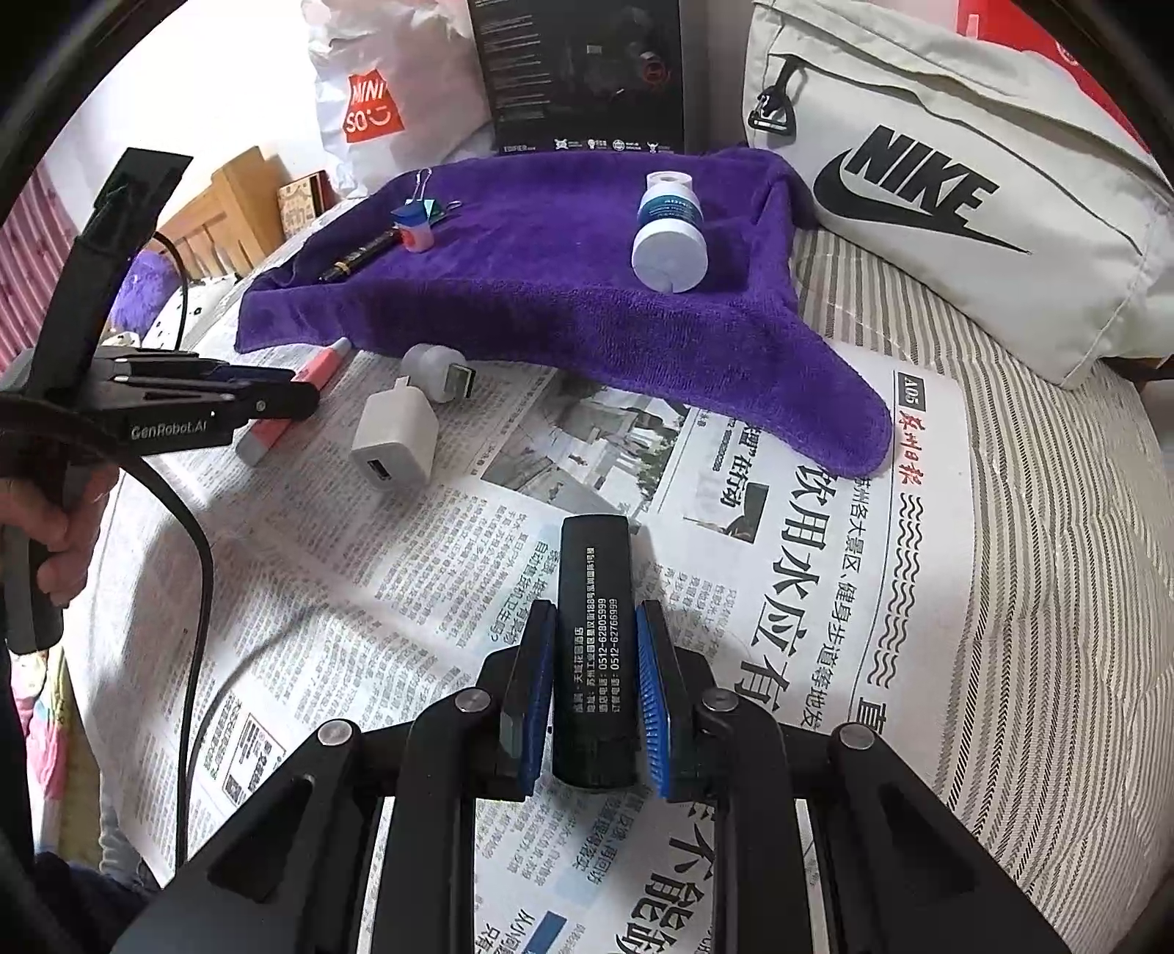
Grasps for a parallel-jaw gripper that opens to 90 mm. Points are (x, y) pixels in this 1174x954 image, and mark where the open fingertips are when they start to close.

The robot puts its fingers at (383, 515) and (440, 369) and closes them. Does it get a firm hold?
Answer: No

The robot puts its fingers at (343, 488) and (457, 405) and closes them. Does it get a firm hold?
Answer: Yes

